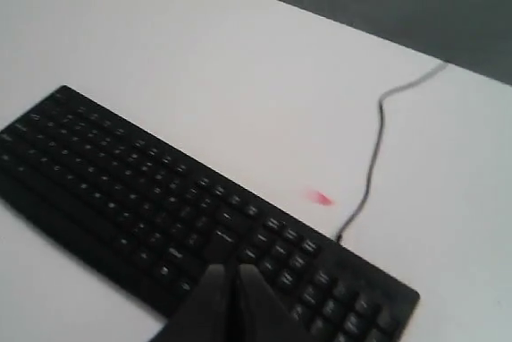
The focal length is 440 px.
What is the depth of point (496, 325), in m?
0.369
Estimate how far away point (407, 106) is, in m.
0.526
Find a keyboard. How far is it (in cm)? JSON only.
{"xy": [139, 209], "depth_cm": 41.2}
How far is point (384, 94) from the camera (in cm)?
53.9
